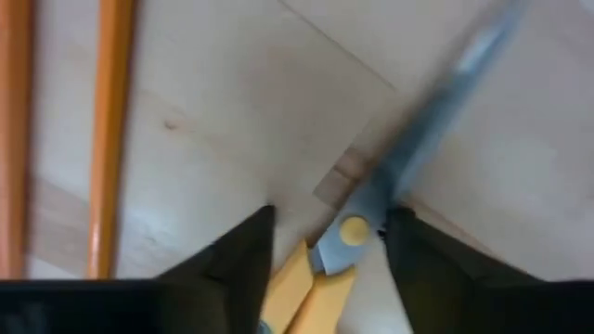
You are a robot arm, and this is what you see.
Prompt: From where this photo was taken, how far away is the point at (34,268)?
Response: 122 millimetres

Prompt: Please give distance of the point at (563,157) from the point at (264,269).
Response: 102 millimetres

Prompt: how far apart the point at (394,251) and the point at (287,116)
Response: 53 millimetres

